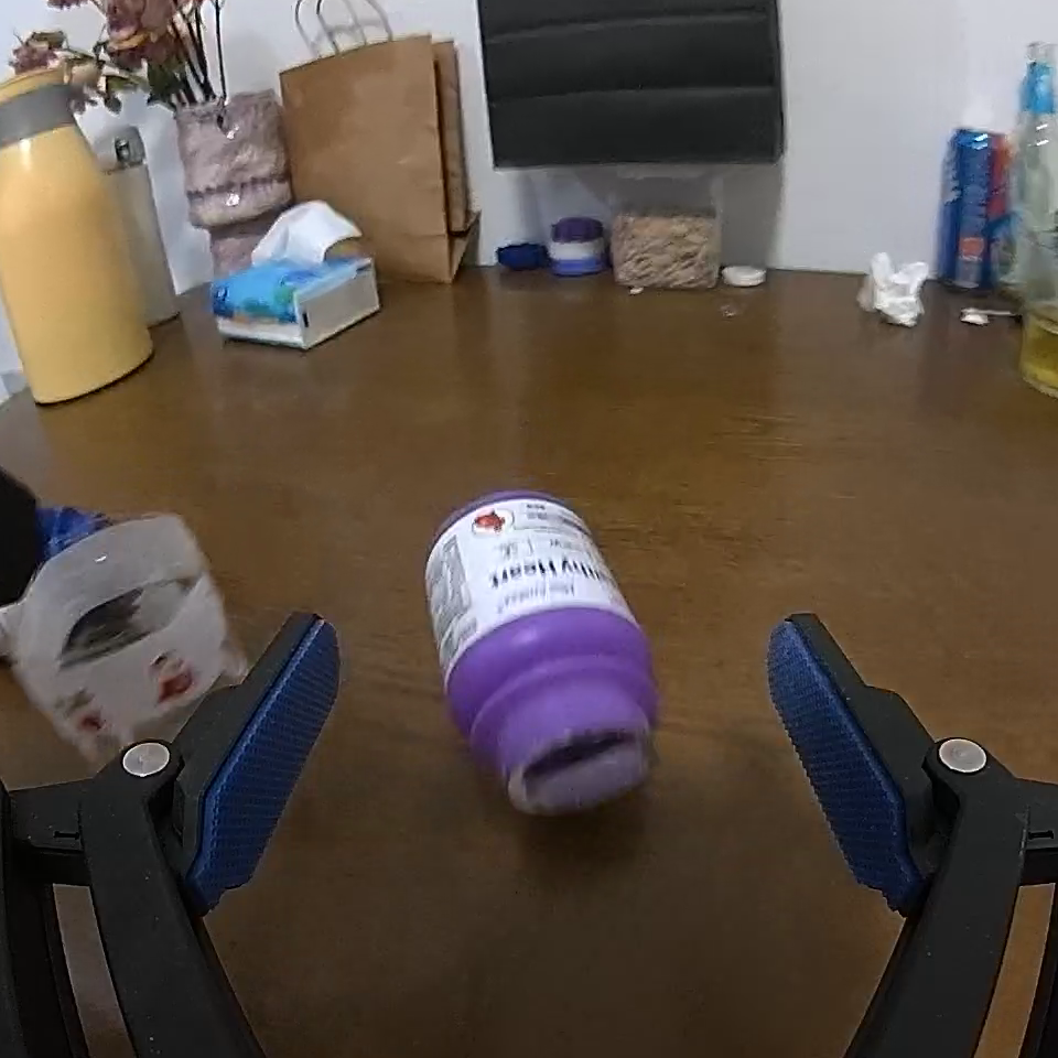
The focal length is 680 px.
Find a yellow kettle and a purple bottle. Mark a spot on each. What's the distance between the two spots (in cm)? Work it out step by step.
Yellow kettle: pixel (58, 252), depth: about 46.3 cm
Purple bottle: pixel (542, 645), depth: about 17.5 cm
Offset across the image: about 48.0 cm
Depth offset = 46.3 - 17.5 = 28.8 cm
Straight-line distance = sqrt(offset across the image^2 + depth offset^2) = sqrt(48.0^2 + 28.8^2) = 56.0 cm
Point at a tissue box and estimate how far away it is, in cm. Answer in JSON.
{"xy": [279, 302], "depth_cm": 53.0}
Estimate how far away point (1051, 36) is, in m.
0.450
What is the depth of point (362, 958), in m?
0.143
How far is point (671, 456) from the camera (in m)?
0.360
